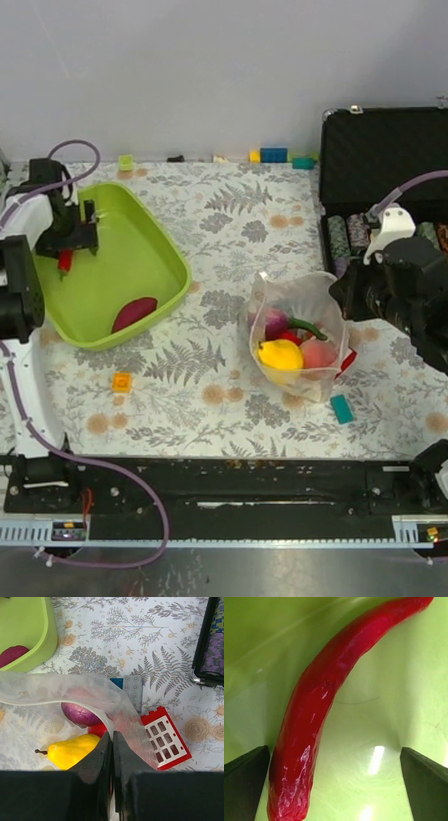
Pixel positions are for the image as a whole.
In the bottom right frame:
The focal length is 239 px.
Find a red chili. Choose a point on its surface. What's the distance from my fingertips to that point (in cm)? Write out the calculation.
Where the fingertips would meet: at (333, 752), depth ≈ 14.9 cm
Red chili: at (314, 714), depth ≈ 12.1 cm
Forward = object depth - fingertip depth = 12.1 - 14.9 = -2.8 cm
Right of the fingertips ≈ -0.9 cm
Down from the fingertips ≈ -2.3 cm
Distance = √(forward² + right² + down²) = √((-2.8)² + (-0.9)² + (-2.3)²) = 3.7 cm
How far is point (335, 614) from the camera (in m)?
0.121
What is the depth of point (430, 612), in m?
0.121
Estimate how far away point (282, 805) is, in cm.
13.5
